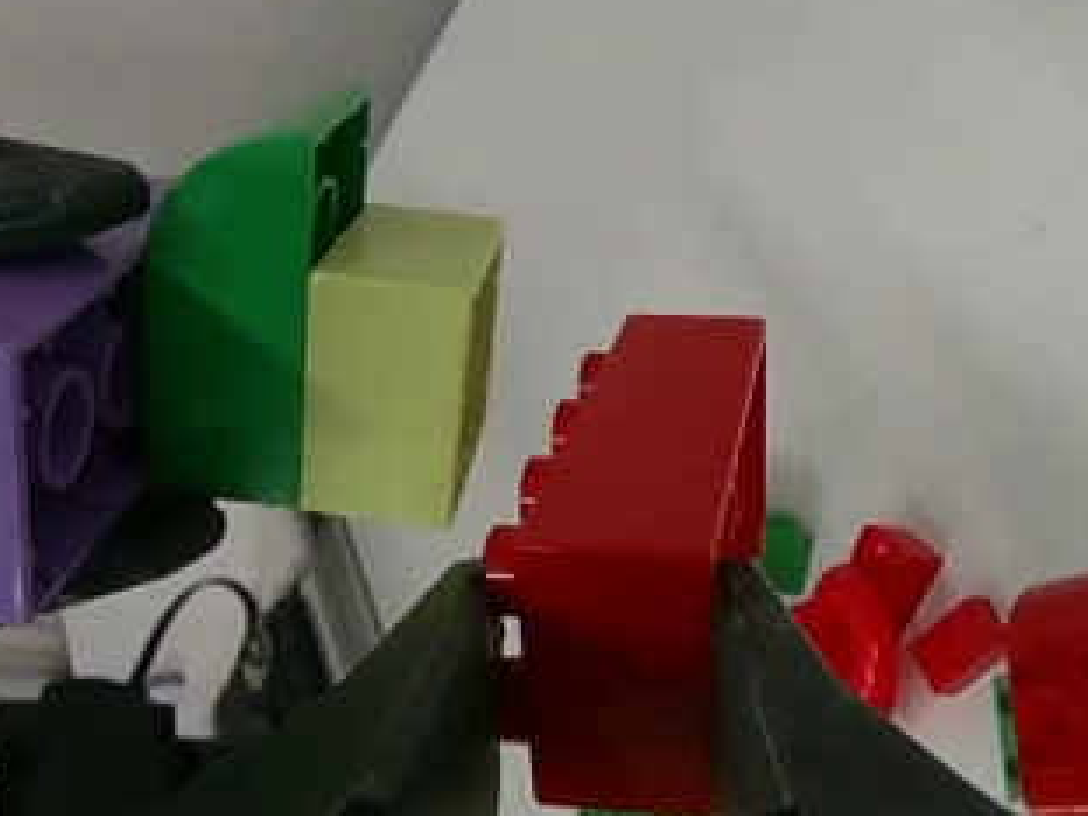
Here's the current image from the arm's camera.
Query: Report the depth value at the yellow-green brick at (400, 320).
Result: 16.2 cm
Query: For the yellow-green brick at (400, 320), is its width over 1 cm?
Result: yep
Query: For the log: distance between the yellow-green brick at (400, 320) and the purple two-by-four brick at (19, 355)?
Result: 4.2 cm
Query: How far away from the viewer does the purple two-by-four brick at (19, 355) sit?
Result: 13.7 cm
